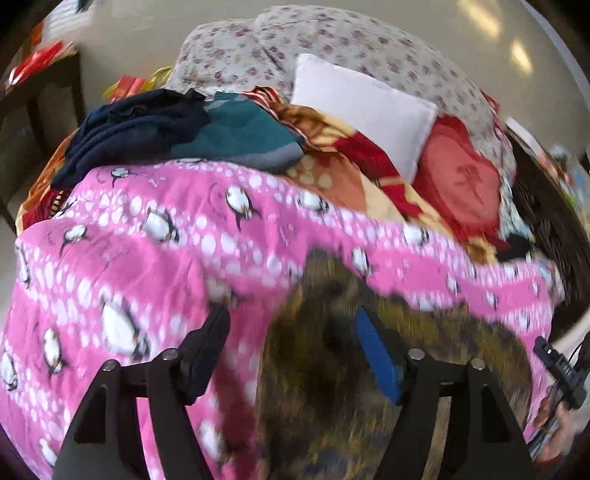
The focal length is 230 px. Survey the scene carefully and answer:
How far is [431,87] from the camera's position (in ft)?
1.491

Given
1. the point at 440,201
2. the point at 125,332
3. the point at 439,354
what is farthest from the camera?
the point at 440,201

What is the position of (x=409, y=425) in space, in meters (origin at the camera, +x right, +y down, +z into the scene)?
(0.031, 0.048, 0.041)

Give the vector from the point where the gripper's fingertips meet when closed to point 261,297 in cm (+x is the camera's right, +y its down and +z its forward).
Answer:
(-2.7, 0.6, 5.5)

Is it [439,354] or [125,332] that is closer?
[125,332]

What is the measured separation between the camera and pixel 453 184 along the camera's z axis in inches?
20.36

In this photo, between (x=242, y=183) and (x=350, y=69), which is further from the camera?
(x=350, y=69)

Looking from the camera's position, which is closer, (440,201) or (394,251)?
(394,251)

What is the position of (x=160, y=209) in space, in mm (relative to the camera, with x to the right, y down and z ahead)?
(-154, -45, 226)

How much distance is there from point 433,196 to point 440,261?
0.330 m

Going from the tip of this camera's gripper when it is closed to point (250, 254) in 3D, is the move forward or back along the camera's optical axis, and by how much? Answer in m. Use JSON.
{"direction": "forward", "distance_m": 0.110}

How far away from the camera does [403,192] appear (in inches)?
17.17

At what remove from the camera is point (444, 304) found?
0.921ft

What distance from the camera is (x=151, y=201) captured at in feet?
0.744

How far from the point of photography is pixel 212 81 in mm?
478

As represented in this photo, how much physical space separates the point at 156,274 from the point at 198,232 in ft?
0.262

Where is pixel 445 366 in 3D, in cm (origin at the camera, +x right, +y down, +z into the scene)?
(5.7, 4.4, 6.3)

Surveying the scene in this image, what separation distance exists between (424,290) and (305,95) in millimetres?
494

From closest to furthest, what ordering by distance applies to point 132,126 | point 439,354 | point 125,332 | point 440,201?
point 125,332 → point 439,354 → point 132,126 → point 440,201

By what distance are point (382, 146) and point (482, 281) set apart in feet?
1.295

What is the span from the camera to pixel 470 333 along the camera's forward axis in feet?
0.765

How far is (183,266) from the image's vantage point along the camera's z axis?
0.588 feet

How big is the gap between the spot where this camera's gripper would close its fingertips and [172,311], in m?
0.088

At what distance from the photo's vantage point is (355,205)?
16.07 inches

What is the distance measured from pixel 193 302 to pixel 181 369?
0.094 meters

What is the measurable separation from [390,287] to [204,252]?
24.7 centimetres

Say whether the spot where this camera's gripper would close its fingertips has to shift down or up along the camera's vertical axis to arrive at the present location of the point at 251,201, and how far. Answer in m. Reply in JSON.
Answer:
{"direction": "up", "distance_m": 0.093}
